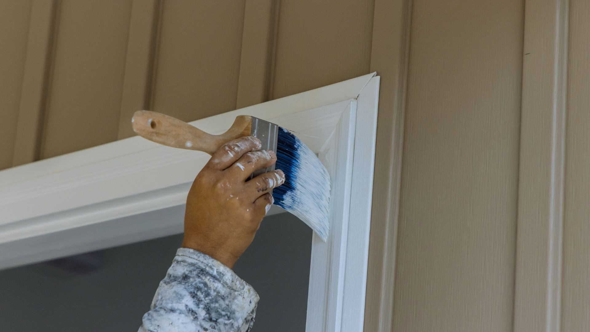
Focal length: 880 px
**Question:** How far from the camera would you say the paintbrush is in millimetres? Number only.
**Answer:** 1046

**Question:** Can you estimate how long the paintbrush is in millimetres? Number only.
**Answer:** 254

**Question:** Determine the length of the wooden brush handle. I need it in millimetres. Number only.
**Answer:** 127

